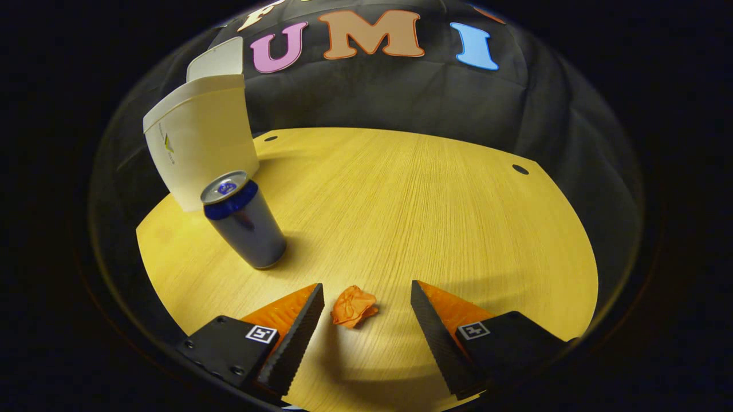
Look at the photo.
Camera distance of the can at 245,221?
Close to 14.3 cm.
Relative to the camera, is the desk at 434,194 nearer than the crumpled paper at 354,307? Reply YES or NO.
NO
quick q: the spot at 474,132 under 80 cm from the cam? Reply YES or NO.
YES
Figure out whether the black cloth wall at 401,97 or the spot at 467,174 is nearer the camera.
It looks like the spot at 467,174 is nearer.
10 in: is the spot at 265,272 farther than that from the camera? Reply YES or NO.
NO
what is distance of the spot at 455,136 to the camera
I'd say 58.0 cm.
